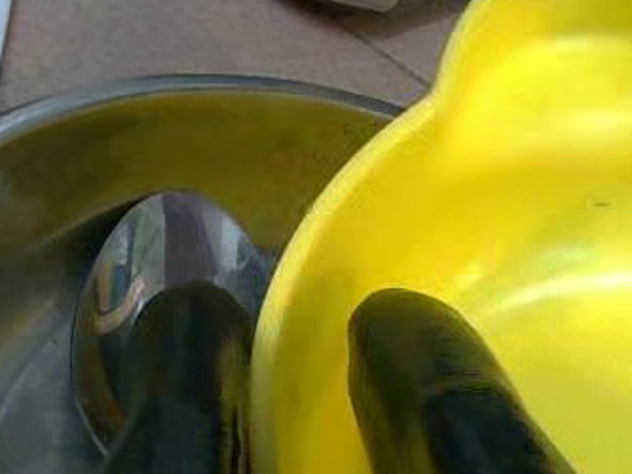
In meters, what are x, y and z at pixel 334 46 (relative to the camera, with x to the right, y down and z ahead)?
(0.005, -0.059, 0.243)

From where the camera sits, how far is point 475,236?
0.463 ft

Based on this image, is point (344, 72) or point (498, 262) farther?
point (344, 72)

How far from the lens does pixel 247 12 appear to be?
24.2cm

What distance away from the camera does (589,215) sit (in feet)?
0.481

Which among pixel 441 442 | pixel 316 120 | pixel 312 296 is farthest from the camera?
pixel 316 120

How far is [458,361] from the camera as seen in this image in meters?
0.080

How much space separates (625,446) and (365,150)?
0.238 ft

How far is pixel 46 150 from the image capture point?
0.138 meters

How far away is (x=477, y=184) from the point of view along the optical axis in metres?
0.137

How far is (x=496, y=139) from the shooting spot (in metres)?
0.137

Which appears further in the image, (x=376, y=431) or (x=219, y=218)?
(x=219, y=218)

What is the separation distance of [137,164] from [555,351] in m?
0.087

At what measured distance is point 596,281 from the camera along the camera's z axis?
14.8 centimetres

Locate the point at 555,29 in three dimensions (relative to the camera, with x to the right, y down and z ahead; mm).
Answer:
(40, -35, 136)

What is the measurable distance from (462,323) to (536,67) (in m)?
0.063

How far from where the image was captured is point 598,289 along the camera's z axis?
14.8 centimetres

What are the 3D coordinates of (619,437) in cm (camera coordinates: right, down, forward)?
(5.3, 3.6, 13.6)

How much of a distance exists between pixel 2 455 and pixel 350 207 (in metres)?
0.073

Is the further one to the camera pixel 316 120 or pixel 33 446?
pixel 316 120

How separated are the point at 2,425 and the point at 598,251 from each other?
114 millimetres

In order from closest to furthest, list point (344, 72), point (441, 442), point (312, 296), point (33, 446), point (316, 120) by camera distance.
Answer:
point (441, 442)
point (312, 296)
point (33, 446)
point (316, 120)
point (344, 72)

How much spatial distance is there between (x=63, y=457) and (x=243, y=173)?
0.223 ft
